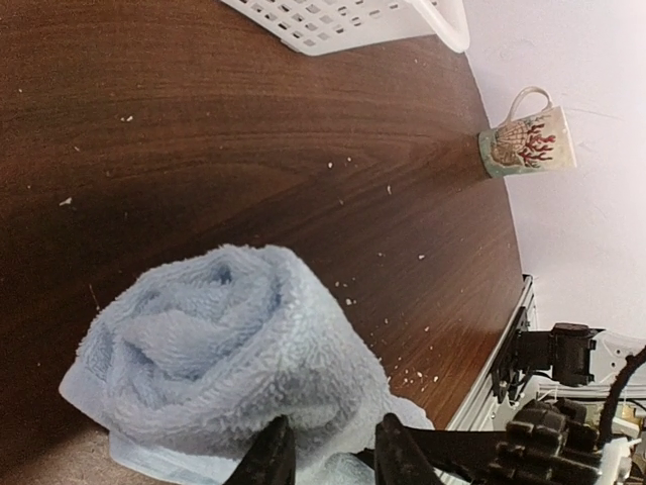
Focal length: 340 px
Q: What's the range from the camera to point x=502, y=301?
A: 46.1 cm
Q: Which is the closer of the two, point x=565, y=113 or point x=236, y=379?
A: point x=236, y=379
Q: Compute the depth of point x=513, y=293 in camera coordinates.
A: 51.4 cm
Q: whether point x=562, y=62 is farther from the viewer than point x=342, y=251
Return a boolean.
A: true
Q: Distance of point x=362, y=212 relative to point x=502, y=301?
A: 33.7 cm
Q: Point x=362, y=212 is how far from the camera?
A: 24.0 cm
